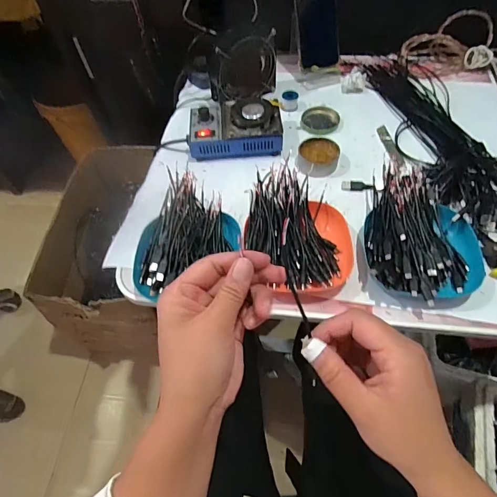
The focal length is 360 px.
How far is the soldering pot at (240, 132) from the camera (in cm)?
59.8
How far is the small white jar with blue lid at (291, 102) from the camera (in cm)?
65.0
